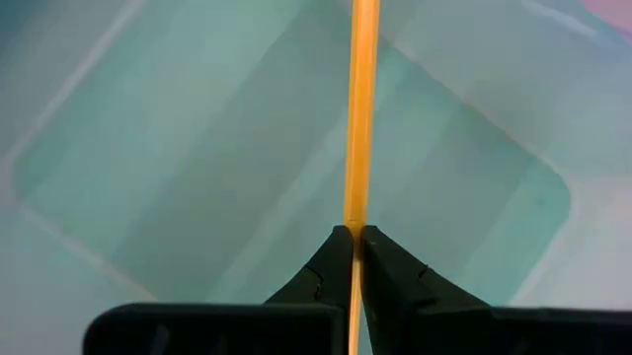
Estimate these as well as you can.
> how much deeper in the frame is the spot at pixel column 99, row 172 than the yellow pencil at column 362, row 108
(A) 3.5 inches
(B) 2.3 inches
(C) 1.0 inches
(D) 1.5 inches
D
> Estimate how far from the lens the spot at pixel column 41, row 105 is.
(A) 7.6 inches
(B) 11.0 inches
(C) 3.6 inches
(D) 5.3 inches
D
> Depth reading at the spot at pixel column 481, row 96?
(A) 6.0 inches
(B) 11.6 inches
A
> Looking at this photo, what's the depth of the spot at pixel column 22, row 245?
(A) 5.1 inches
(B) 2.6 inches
A
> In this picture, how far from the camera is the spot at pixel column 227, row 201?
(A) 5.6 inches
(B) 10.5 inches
A
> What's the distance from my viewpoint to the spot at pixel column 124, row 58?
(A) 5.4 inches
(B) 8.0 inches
A
